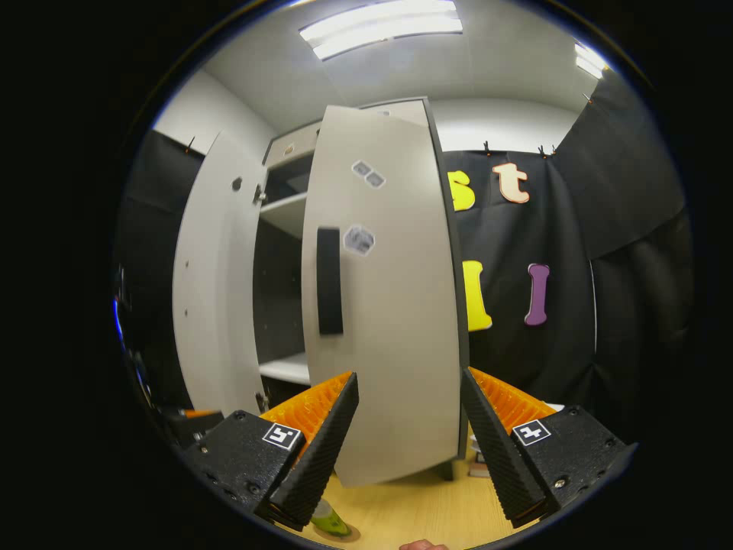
Could you estimate how far pixel (x=437, y=286) is from the camera?
=> 35.5 cm
Which sits closer to the camera, pixel (x=320, y=249) or pixel (x=276, y=438), in this frame?
=> pixel (x=276, y=438)
depth from camera for pixel (x=407, y=441)
=> 29.0 cm
Which one is less deep in the scene, pixel (x=502, y=177) or pixel (x=380, y=409)?
=> pixel (x=380, y=409)
